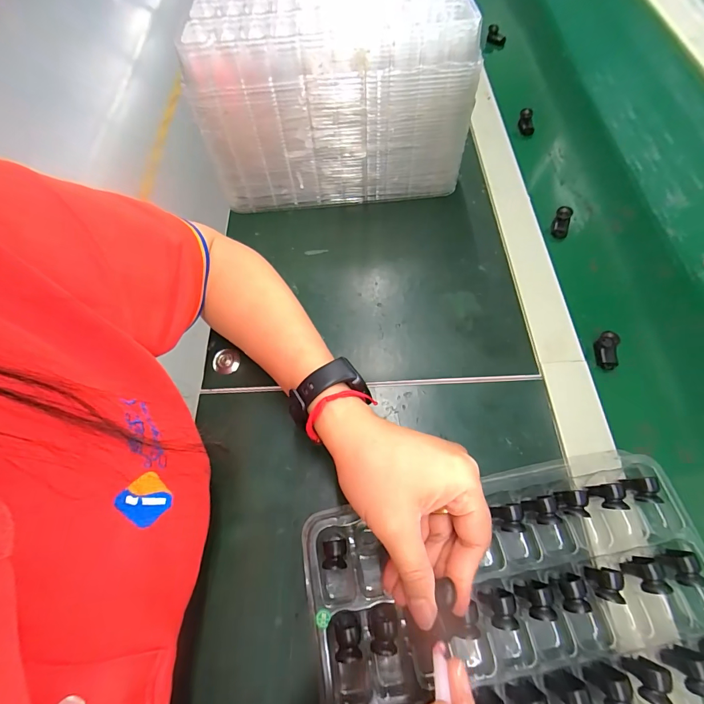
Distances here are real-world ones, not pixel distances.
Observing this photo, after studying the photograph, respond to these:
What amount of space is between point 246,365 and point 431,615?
23.6 cm

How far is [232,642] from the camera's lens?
0.249m

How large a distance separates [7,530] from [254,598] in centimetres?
19.5

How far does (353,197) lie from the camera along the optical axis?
42.4 centimetres

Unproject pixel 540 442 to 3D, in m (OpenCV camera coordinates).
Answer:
(0.155, 0.074, 0.306)

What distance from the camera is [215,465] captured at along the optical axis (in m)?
0.305

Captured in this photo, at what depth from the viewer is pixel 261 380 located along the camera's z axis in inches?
13.24

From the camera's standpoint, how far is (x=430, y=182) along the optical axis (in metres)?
0.415

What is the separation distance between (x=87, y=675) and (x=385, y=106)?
0.425 metres

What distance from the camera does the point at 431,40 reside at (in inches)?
11.96

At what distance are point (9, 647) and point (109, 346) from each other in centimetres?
13.0

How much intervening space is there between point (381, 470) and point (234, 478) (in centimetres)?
14.6

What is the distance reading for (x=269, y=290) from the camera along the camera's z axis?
11.30 inches

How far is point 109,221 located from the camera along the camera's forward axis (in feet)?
0.754

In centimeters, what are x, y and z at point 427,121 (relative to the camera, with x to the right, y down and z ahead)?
(7.3, -22.1, 35.9)

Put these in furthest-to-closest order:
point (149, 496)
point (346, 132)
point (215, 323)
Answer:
point (346, 132)
point (215, 323)
point (149, 496)

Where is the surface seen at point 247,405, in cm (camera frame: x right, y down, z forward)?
(-9.1, 4.7, 32.6)

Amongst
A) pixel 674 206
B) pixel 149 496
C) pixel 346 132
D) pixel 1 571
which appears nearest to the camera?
pixel 1 571

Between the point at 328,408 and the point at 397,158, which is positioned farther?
the point at 397,158

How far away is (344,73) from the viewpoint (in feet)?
1.033

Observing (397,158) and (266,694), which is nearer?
(266,694)

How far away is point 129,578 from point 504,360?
0.305m
